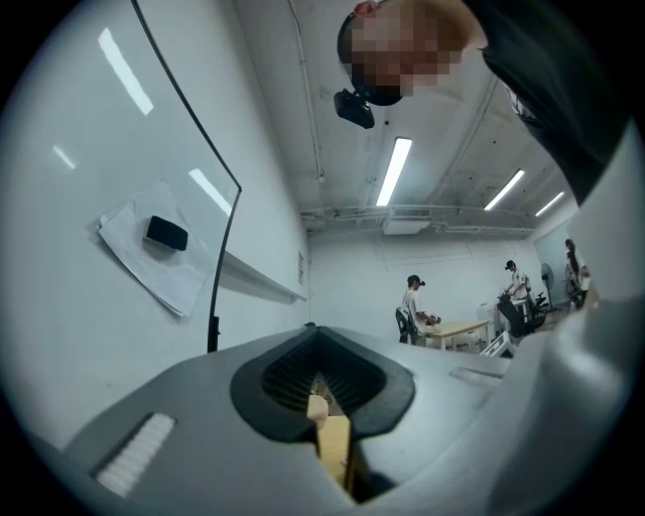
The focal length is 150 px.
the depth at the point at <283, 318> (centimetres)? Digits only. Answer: 194
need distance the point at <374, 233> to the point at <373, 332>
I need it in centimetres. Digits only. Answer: 223
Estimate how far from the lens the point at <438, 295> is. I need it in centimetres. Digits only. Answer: 289
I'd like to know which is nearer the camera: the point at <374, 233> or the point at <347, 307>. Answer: point at <347, 307>
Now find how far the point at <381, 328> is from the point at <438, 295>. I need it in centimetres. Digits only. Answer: 155
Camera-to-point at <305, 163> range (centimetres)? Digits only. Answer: 203
